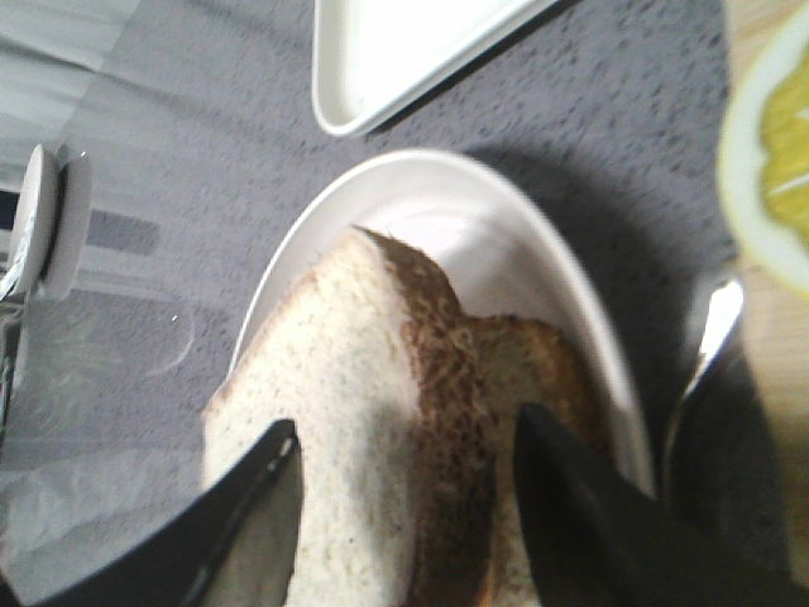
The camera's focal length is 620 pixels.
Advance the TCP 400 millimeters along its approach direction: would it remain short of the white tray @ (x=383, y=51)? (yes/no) no
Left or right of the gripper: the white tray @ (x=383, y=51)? left
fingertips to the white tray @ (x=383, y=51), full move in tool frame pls left 11 millimeters; up 72 millimeters; forward 178 millimeters
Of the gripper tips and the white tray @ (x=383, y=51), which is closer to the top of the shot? the white tray @ (x=383, y=51)
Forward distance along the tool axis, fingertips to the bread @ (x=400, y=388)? 12 millimeters
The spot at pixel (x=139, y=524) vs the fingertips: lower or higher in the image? lower
